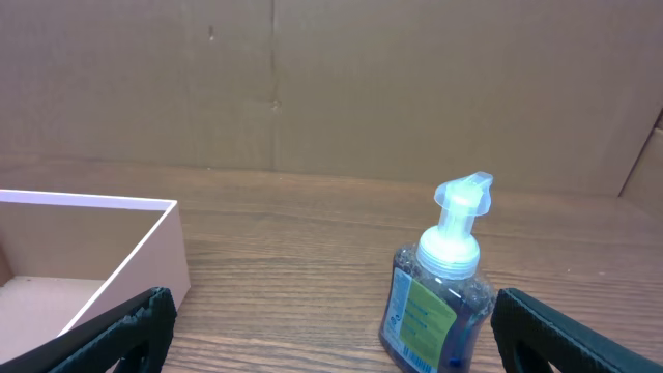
<question>Give me the difference in range between pixel column 542, row 155 and pixel column 135, row 250, the first being farther. Tell me briefly.</question>
<answer>Roughly 35.8 cm farther from the camera.</answer>
<question>Find which of pixel column 222, row 59 and pixel column 186, row 294 lies farther from the camera. Tell me briefly.</question>
<answer>pixel column 222, row 59</answer>
<question>I'd like the distance from the camera to pixel column 175, row 68. Tell me briefly.</question>
<answer>Roughly 55.3 cm from the viewpoint.</answer>
<question>how far is it pixel column 416, row 161 to pixel column 542, row 155
Tell me briefly.</question>
<answer>Roughly 22.4 cm.</answer>
